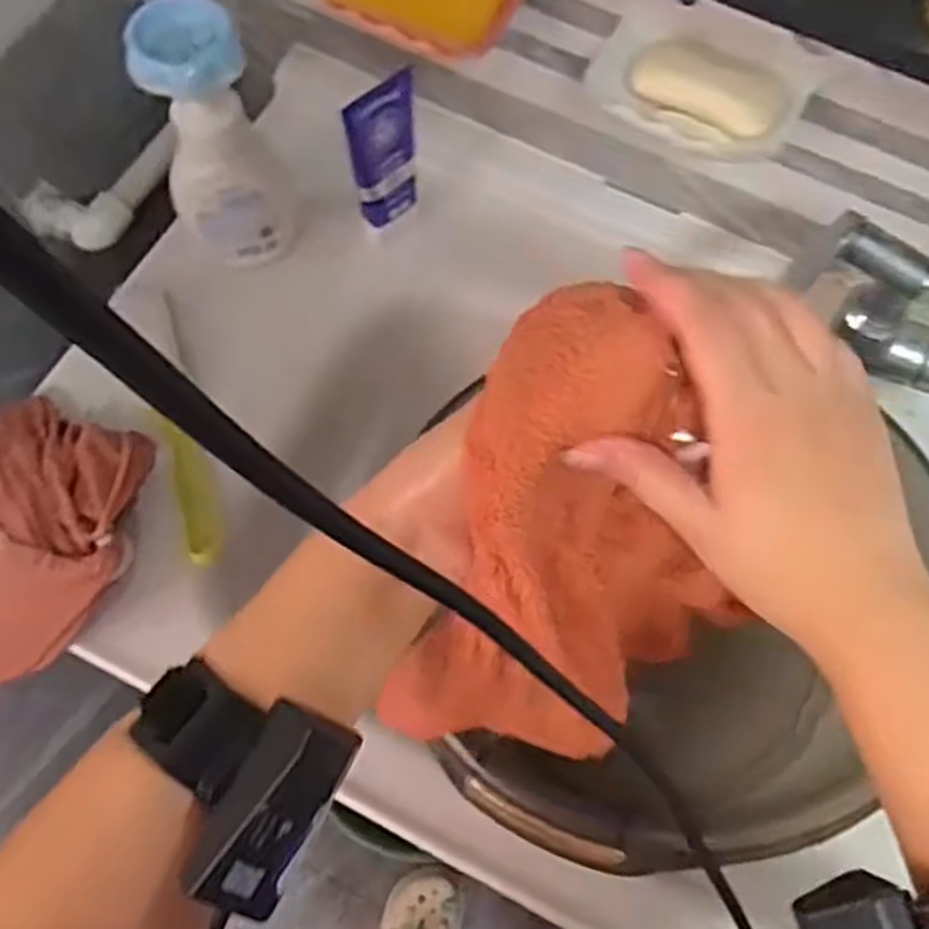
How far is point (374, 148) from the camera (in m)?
0.646
